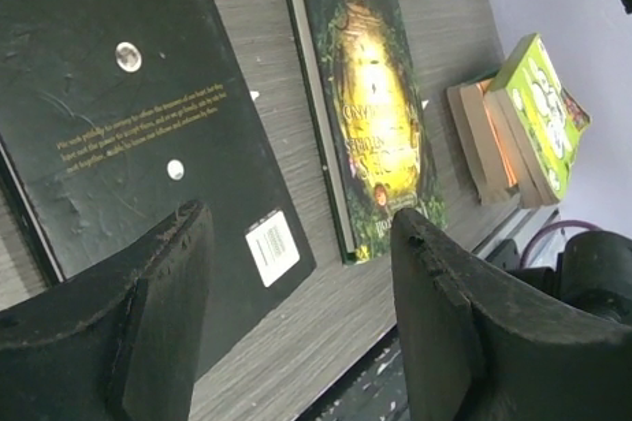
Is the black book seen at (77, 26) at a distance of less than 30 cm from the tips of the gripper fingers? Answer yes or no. yes
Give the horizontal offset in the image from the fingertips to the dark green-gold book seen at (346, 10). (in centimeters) 3.2 cm to the right, roughly.
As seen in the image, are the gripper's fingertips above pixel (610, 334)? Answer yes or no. Yes.
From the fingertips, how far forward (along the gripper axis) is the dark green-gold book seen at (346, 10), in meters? That'd be 0.291 m.
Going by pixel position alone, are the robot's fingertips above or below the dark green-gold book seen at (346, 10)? In the photo, the robot's fingertips are below the dark green-gold book seen at (346, 10).
